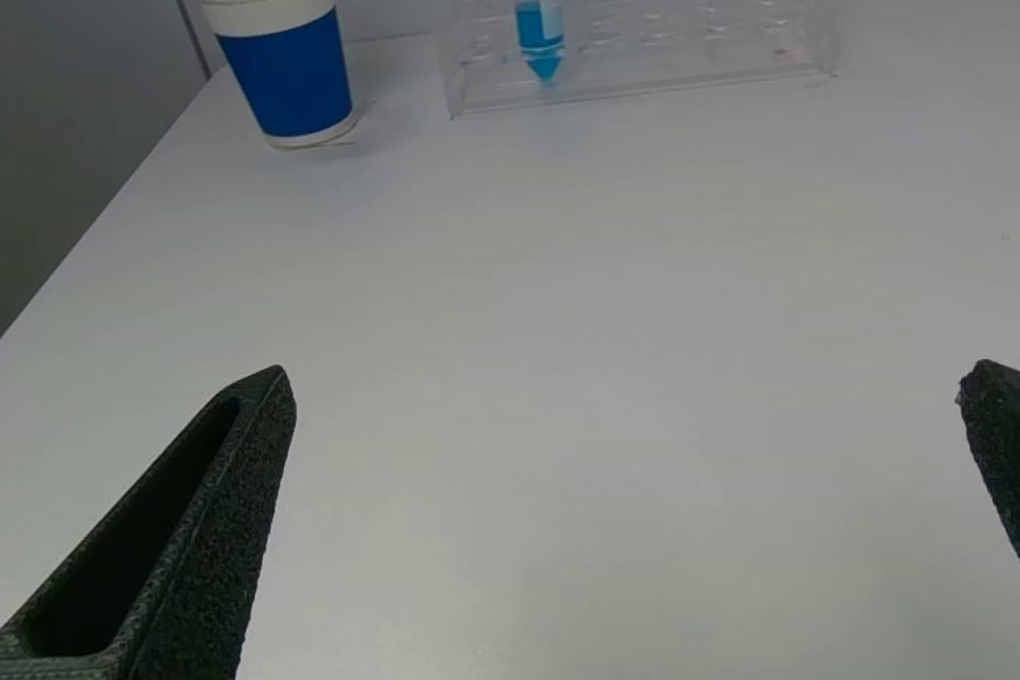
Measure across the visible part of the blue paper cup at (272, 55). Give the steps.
Actual span ≈ 6.4 cm
Opposite edges: (231, 67), (340, 37)
Span in the image = √((340 - 231)² + (67 - 37)²) = 113 px
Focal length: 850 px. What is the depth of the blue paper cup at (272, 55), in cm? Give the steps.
Distance = focal length × actual span / span in the image = 850 × 6.4 / 113 = 48.1 cm
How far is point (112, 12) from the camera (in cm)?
72.5
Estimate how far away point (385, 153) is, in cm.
49.8
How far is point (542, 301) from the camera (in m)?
0.365
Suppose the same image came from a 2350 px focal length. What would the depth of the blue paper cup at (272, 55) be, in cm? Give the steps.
Distance = focal length × actual span / span in the image = 2350 × 6.4 / 113 = 133.1 cm
